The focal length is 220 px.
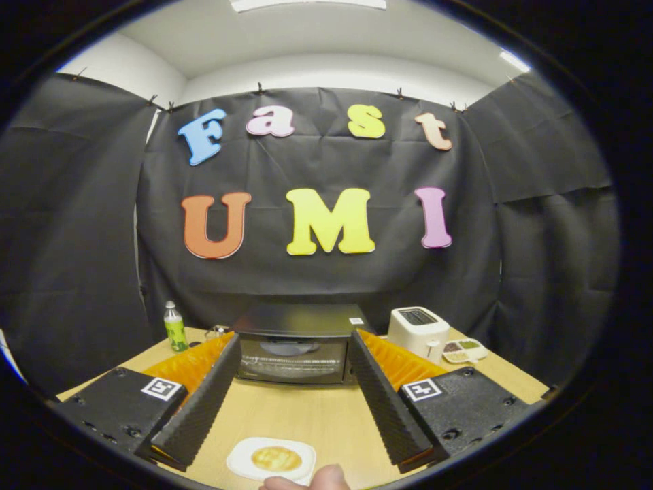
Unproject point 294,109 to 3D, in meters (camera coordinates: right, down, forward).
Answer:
(-0.136, -0.797, 0.933)

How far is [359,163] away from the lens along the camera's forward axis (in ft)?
3.090

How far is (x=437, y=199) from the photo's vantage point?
35.91 inches

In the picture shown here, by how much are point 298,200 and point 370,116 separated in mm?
658

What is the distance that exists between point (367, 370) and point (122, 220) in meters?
1.095

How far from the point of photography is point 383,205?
0.927 meters

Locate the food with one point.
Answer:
(277, 458)

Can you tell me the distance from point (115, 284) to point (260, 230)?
70.7 cm

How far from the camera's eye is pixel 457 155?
92.7 cm

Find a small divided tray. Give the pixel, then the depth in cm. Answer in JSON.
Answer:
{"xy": [464, 350], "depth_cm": 53.1}

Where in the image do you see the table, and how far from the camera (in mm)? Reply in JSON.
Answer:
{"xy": [299, 415], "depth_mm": 339}

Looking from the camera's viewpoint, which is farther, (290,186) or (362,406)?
(290,186)

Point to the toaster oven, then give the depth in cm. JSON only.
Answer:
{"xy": [293, 344], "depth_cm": 41.4}

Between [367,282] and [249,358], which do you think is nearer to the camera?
[249,358]

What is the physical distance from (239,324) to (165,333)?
2.334 feet

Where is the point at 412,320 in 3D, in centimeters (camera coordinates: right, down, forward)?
(24.5, 23.5, 55.3)

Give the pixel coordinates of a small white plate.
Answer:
(244,458)

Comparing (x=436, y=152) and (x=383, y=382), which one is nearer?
(x=383, y=382)

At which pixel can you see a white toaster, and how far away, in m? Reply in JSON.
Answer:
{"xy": [419, 330], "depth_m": 0.483}

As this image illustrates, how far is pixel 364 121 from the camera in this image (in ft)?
3.124

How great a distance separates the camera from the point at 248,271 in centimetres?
82.5

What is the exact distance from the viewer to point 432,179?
93.0cm

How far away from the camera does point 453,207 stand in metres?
0.917
